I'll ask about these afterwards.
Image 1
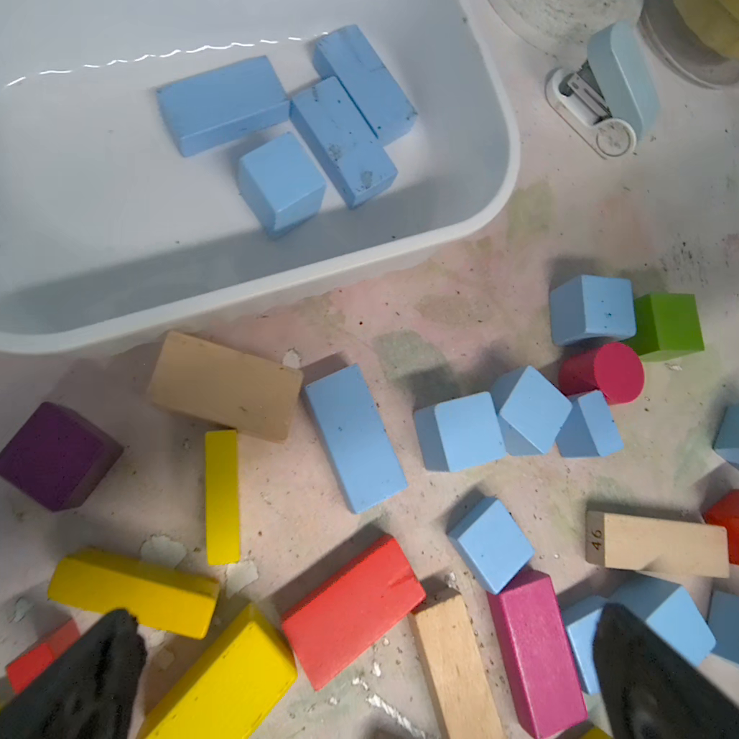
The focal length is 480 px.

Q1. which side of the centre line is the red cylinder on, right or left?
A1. Right

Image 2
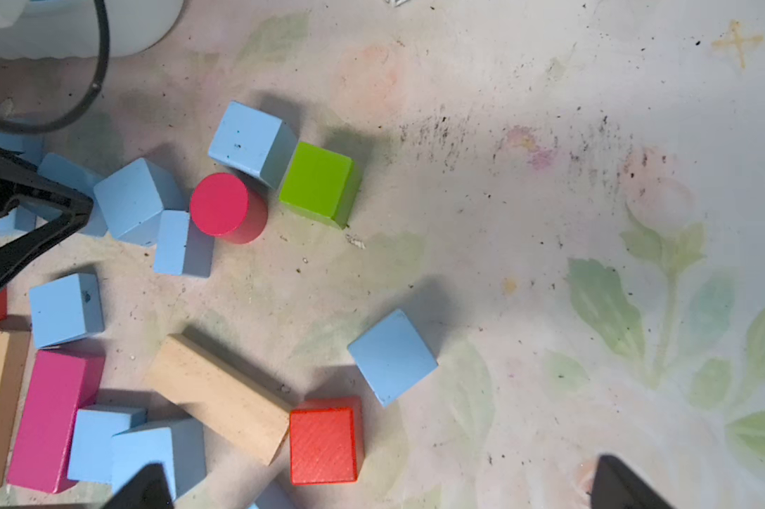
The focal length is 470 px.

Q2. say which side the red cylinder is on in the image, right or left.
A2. Left

